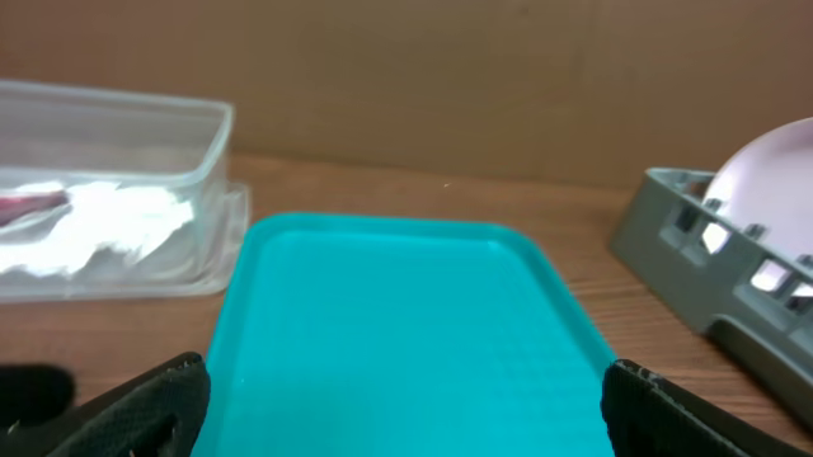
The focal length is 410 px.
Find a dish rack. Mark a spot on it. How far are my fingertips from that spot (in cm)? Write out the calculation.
Where the fingertips would meet: at (404, 376), depth ≈ 9.5 cm
Dish rack: at (755, 319), depth ≈ 35.3 cm
Forward = object depth − fingertip depth = 35.3 − 9.5 = 25.8 cm
Right of the fingertips ≈ 30.1 cm
Down from the fingertips ≈ 4.3 cm
Distance = √(forward² + right² + down²) = √(25.8² + 30.1² + 4.3²) = 39.9 cm
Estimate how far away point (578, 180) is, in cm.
68.5
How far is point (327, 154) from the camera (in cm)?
59.4
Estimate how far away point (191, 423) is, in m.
0.09
